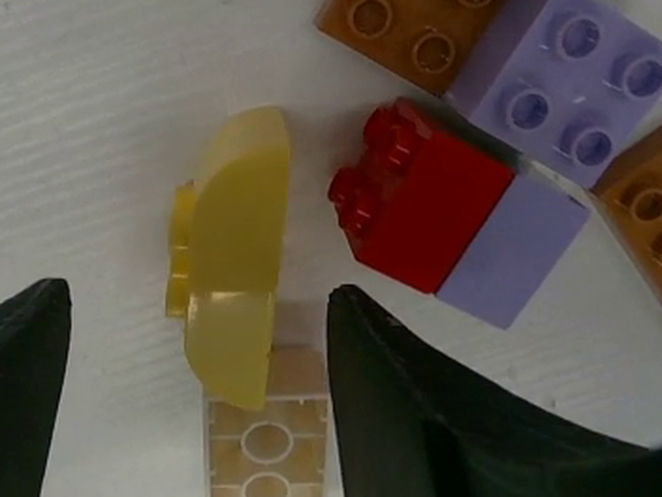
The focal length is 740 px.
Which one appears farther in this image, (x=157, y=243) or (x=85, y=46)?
(x=157, y=243)

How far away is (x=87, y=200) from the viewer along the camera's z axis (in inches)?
6.76

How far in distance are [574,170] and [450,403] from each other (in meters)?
0.08

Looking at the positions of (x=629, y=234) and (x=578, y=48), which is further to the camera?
(x=629, y=234)

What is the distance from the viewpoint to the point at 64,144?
6.50 inches

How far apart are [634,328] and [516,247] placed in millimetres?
70

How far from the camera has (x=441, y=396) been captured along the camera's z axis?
91mm

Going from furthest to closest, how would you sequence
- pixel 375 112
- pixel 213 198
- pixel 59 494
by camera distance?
1. pixel 59 494
2. pixel 375 112
3. pixel 213 198

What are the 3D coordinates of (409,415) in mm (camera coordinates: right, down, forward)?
(9, 19, 86)

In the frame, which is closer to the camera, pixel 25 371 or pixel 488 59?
pixel 25 371

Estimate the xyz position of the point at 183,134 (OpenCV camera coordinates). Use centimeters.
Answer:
(-3.5, -2.7, 16.9)

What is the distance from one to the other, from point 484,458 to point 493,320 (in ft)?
0.34

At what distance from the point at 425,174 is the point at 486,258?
23mm

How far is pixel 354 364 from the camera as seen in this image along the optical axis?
0.12 meters

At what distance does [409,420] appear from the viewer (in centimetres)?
8.6

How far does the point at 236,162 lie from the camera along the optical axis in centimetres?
14.3

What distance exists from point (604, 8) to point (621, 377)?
0.368ft

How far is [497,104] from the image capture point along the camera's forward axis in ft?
0.48

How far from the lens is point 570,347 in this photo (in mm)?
210

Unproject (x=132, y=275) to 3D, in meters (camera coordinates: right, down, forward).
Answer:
(-0.050, 0.007, 0.182)

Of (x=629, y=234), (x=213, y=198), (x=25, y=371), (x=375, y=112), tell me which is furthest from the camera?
(x=629, y=234)

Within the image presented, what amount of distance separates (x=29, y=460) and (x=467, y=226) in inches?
3.72

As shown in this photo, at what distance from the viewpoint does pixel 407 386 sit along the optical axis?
94 millimetres
